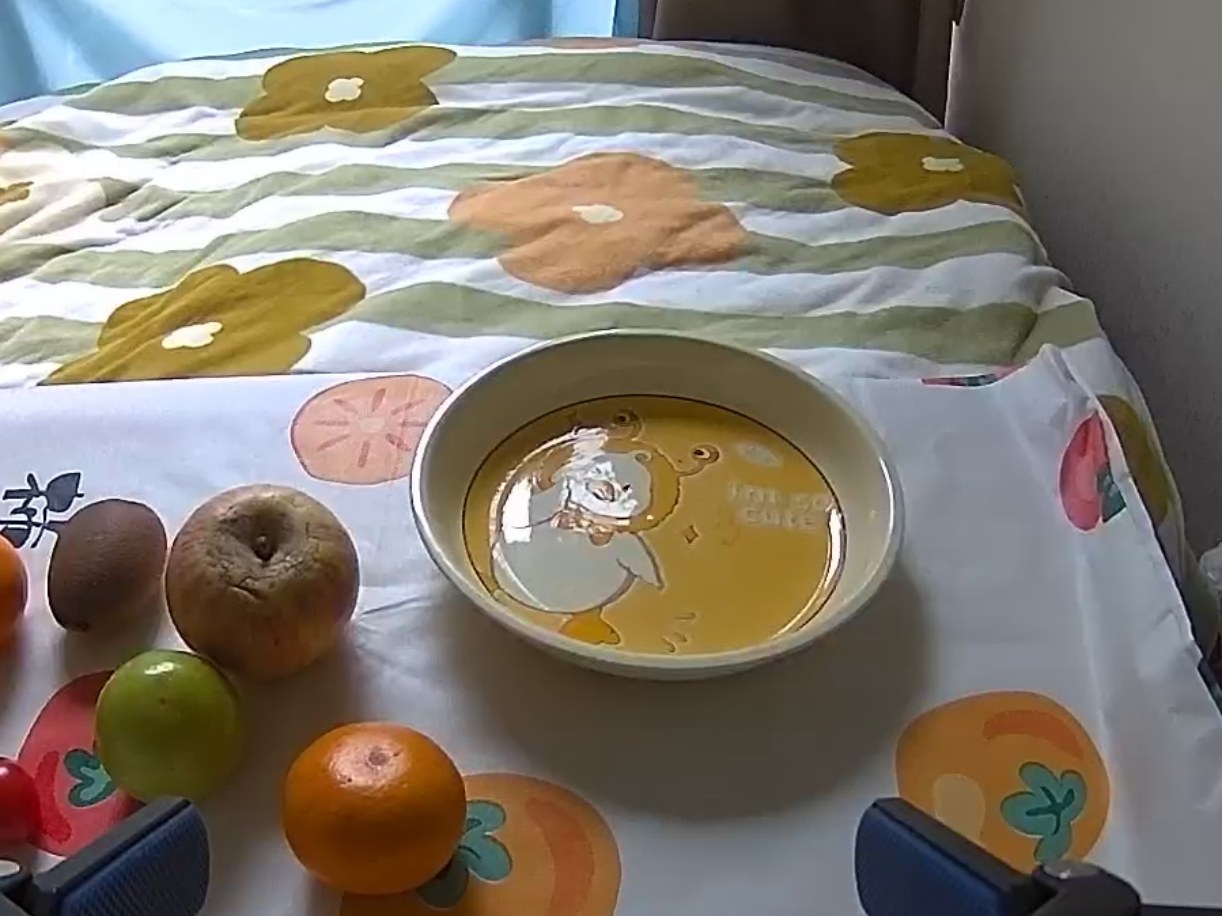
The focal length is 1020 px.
Is the width of the lone orange at x=375, y=807 under 2 centimetres?
no

in the picture, is the empty yellow duck plate at x=851, y=454 down or up relative to the lone orange at x=375, y=807?
up

If the robot picked up the lone orange at x=375, y=807, would it need to carry it left or right to reach the empty yellow duck plate at x=851, y=454?
right

